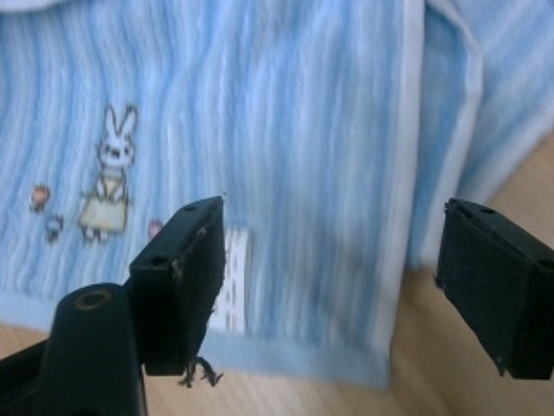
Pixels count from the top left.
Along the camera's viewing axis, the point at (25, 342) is 16.9 cm out.
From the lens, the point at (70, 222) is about 17.4 cm away.
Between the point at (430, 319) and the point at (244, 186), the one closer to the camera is the point at (430, 319).
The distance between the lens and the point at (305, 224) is 15.3 cm.
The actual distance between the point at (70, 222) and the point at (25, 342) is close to 5.5 cm.
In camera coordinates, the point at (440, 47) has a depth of 15.3 cm.
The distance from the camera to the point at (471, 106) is 14.7 cm.
